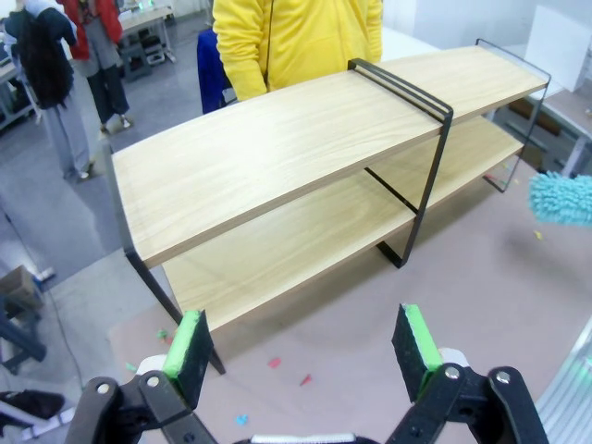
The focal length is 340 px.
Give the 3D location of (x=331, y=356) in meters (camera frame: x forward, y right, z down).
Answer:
(0.554, 0.062, 0.226)

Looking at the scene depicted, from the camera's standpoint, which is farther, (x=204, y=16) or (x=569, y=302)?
(x=204, y=16)

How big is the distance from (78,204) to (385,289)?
88.18 inches

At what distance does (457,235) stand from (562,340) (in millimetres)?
349

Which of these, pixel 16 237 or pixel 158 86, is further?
pixel 158 86

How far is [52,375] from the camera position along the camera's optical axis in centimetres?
126.0

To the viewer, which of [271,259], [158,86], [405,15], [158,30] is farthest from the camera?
[158,30]

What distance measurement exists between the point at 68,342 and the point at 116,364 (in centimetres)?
33.9

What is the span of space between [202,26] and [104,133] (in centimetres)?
313.3

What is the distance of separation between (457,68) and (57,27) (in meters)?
2.149

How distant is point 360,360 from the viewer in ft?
1.791

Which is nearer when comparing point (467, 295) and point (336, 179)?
point (336, 179)

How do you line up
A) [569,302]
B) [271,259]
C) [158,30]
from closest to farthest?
[271,259]
[569,302]
[158,30]

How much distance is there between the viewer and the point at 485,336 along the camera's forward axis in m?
0.550

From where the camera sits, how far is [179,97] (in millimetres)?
2911

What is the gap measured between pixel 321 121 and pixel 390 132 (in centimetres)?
8.8

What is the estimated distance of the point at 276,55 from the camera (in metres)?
0.727

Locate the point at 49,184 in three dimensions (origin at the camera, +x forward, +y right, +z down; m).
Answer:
(2.212, -2.017, -0.347)

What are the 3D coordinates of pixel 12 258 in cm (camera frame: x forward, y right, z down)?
(174.8, -199.5, 22.2)

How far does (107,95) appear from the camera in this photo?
2.381 metres

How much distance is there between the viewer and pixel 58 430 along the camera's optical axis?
42.01 inches

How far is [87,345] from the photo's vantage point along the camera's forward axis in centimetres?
138.3

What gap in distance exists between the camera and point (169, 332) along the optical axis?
590 mm
